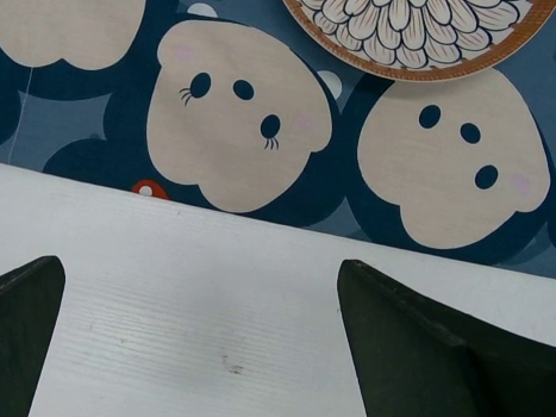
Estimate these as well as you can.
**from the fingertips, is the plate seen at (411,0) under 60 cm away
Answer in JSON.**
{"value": true}

